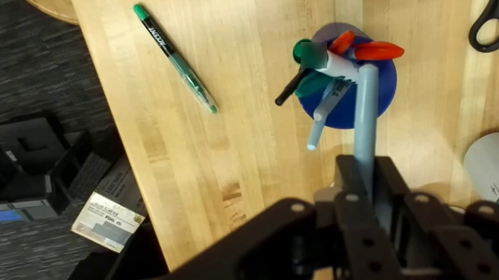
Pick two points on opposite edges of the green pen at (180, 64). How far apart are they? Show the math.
Physical size ~ 13.2 cm
Endpoints: (137, 4), (214, 112)
Size in pixels = sqrt((214 - 137)**2 + (112 - 4)**2) = 133 px
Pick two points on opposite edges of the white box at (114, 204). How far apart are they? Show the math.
Physical size ~ 18.9 cm
Endpoints: (95, 190), (140, 223)
Size in pixels = sqrt((140 - 95)**2 + (223 - 190)**2) = 56 px
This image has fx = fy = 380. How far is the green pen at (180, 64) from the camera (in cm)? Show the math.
Distance from the camera = focal length * physical size / size in pixels = 380 * 13.2 / 133 = 37.7 cm
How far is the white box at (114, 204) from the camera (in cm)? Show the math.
Distance from the camera = focal length * physical size / size in pixels = 380 * 18.9 / 56 = 128.2 cm
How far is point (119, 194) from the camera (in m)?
1.376
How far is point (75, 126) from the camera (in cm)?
157.2
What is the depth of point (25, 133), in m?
1.523
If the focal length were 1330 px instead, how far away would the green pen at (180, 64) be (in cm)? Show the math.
Distance from the camera = focal length * physical size / size in pixels = 1330 * 13.2 / 133 = 132.0 cm
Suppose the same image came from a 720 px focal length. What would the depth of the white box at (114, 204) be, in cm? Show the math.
Distance from the camera = focal length * physical size / size in pixels = 720 * 18.9 / 56 = 243.0 cm
